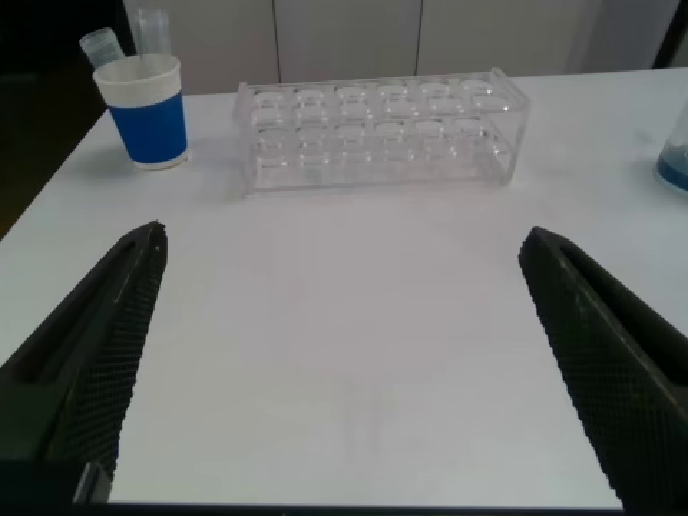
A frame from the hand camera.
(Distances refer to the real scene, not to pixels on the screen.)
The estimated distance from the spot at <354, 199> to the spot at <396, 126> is 7 centimeters.
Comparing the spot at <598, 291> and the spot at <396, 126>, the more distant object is the spot at <396, 126>.
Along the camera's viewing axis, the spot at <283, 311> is 31 centimeters out.
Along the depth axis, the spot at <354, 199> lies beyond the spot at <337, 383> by 14 centimeters.
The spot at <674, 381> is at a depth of 8 centimeters.
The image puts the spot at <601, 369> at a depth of 9 centimeters.
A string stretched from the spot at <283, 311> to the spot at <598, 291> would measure 23 centimeters.
